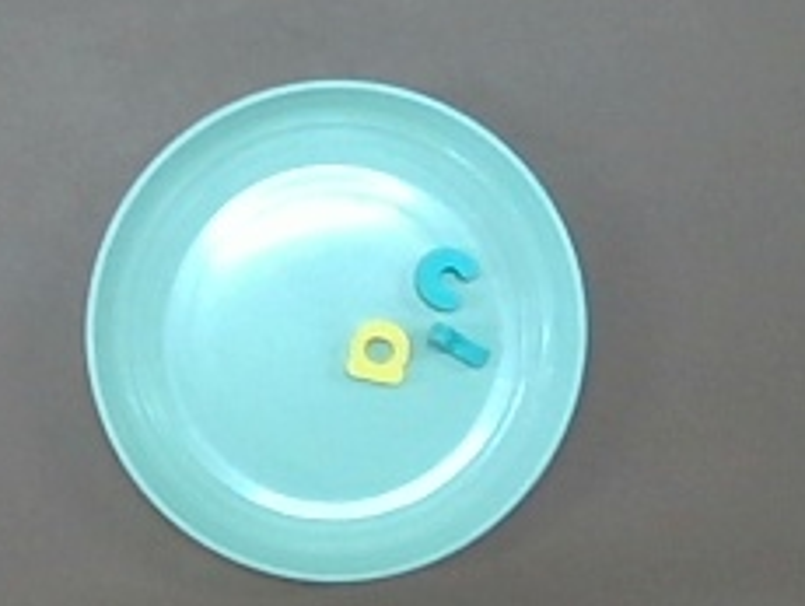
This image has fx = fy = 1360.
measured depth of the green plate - 54.9 cm
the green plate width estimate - 19.6 cm
